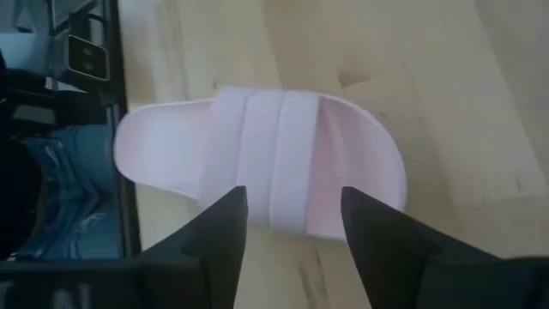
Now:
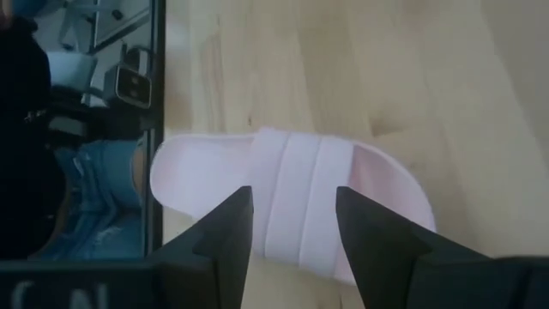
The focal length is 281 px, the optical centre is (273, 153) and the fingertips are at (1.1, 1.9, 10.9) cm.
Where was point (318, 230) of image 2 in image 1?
[287, 189]
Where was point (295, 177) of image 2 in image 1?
[260, 137]
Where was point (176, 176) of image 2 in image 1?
[143, 150]
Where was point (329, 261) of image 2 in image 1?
[301, 217]
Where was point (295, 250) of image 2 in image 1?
[264, 210]
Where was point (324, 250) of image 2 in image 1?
[294, 207]
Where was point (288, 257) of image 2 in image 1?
[258, 218]
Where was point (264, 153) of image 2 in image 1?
[226, 114]
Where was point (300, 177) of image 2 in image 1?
[265, 136]
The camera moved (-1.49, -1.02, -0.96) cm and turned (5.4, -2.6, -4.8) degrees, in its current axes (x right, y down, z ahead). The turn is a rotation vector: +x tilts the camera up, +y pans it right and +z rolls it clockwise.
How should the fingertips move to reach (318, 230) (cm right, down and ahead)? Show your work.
In image 1: (287, 189)
Lens distortion: small
Corrected for the turn = (287, 189) rotated by (-5.4, 2.6, 4.8) degrees = (296, 218)
Parallax in x = 296 - 318 = -22 px
Pixels from centre = 296 - 273 = 23 px
Depth = (focal length * move right - pixels from centre * move ahead) / parallax = (281 * (-1.49) - 23 * (-0.96)) / (-22) = (-418.69 - (-22.08)) / (-22) = -396.61 / (-22) = 18.0 cm
Right of the camera = (x - centre x) * depth / focal length = (318 - 273) * 18.0 / 281 = 2.9 cm
Down from the camera = (y - centre y) * depth / focal length = (230 - 153) * 18.0 / 281 = 4.9 cm
From the fingertips = (right, down, depth) - fingertips = (2.9, 4.9, 18.0) - (1.1, 1.9, 10.9) = (1.8, 3.0, 7.1) cm
Between the fingers? no
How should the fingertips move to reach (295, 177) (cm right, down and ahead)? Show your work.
In image 1: (260, 137)
Lens distortion: small
Corrected for the turn = (260, 137) rotated by (-5.4, 2.6, 4.8) degrees = (273, 163)
Parallax in x = 273 - 295 = -22 px
Pixels from centre = 273 - 273 = 0 px
Depth = (focal length * move right - pixels from centre * move ahead) / parallax = (281 * (-1.49) - 0 * (-0.96)) / (-22) = (-418.69 - 0) / (-22) = -418.69 / (-22) = 19.0 cm
Right of the camera = (x - centre x) * depth / focal length = (295 - 273) * 19.0 / 281 = 1.5 cm
Down from the camera = (y - centre y) * depth / focal length = (177 - 153) * 19.0 / 281 = 1.6 cm
From the fingertips = (right, down, depth) - fingertips = (1.5, 1.6, 19.0) - (1.1, 1.9, 10.9) = (0.4, -0.3, 8.1) cm
Between the fingers? no
